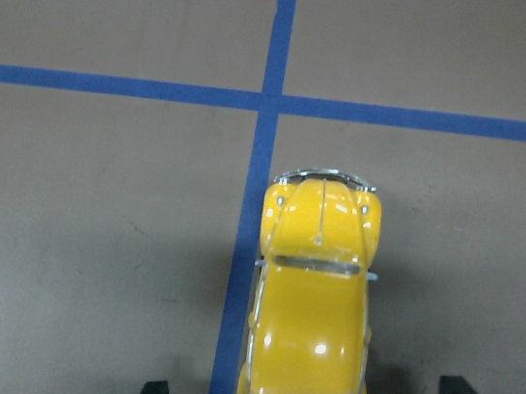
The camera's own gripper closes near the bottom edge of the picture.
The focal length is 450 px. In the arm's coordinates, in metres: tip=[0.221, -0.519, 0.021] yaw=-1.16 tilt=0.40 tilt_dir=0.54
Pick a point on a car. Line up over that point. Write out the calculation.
Car: at (300, 392)
Going straight down, the gripper lands at: (300, 393)
Offset right in the picture: about 0.000 m
Offset up in the picture: about 0.002 m
Picture right, in the arm's axes = (cos(yaw), sin(yaw)) = (cos(-1.16), sin(-1.16)) = (0.399, -0.917)
Picture up, in the arm's axes = (-sin(yaw), cos(yaw)) = (0.917, 0.399)
Move = offset right * picture right + offset up * picture up = 0.000 * (0.399, -0.917) + 0.002 * (0.917, 0.399) = (0.002, 0.001) m
Goal = tip + move = (0.221, -0.519) + (0.002, 0.001) = (0.223, -0.518) m
Distance to move = sqrt(0.002^2 + 0.001^2) = 0.002 m
Lined up before the move (within 0.02 m)? 0.002 < 0.02, so yes
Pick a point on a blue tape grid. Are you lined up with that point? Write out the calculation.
Blue tape grid: at (268, 101)
Going straight down, the gripper lands at: (300, 393)
Offset right in the picture: about -0.010 m
Offset up in the picture: about 0.133 m
Picture right, in the arm's axes = (cos(yaw), sin(yaw)) = (cos(-1.16), sin(-1.16)) = (0.399, -0.917)
Picture up, in the arm's axes = (-sin(yaw), cos(yaw)) = (0.917, 0.399)
Move = offset right * picture right + offset up * picture up = -0.010 * (0.399, -0.917) + 0.133 * (0.917, 0.399) = (0.118, 0.062) m
Goal = tip + move = (0.221, -0.519) + (0.118, 0.062) = (0.339, -0.457) m
Distance to move = sqrt(0.118^2 + 0.062^2) = 0.133 m
Lined up (within 0.02 m)? 0.133 >= 0.02, so no
